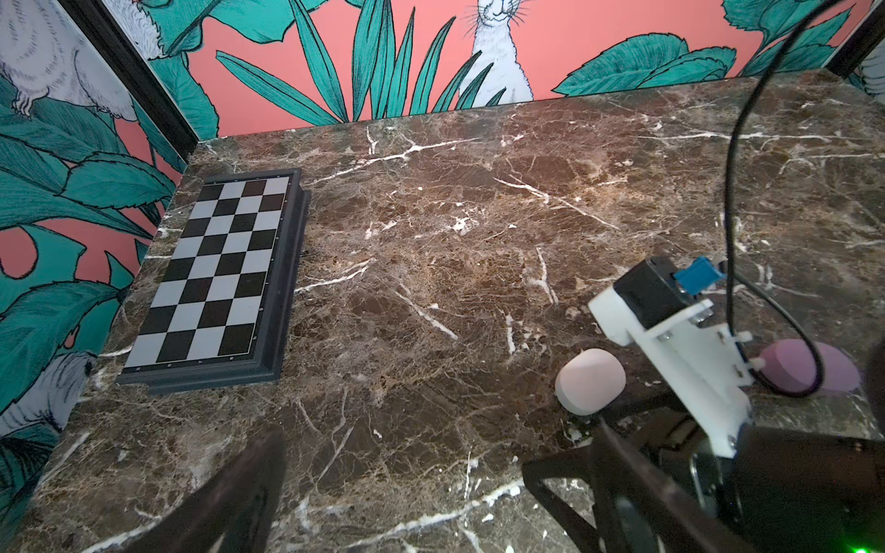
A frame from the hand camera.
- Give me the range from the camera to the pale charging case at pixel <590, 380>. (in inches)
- 10.4 inches.
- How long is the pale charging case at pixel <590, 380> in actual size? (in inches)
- 2.4 inches.
